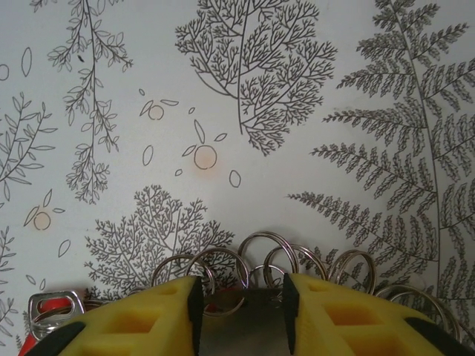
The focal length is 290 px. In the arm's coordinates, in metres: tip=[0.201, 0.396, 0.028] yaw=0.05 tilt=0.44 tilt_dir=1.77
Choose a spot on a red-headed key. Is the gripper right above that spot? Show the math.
Red-headed key: pixel (51, 307)
Going straight down, the gripper lands at: (245, 272)
Error right in the picture ≈ -0.078 m
Error up in the picture ≈ -0.015 m
Picture right, in the arm's axes = (cos(yaw), sin(yaw)) = (cos(0.05), sin(0.05)) = (0.999, 0.050)
Picture up, in the arm's axes = (-sin(yaw), cos(yaw)) = (-0.050, 0.999)
Move = error right · picture right + error up · picture up = -0.078 · (0.999, 0.050) + (-0.015) · (-0.050, 0.999) = (-0.077, -0.019) m
Goal = tip + move = (0.201, 0.396) + (-0.077, -0.019) = (0.124, 0.377) m
Length of the move = √((-0.077)² + (-0.019)²) = 0.079 m
Lined up (within 0.02 m)? 0.079 ≥ 0.02, so no
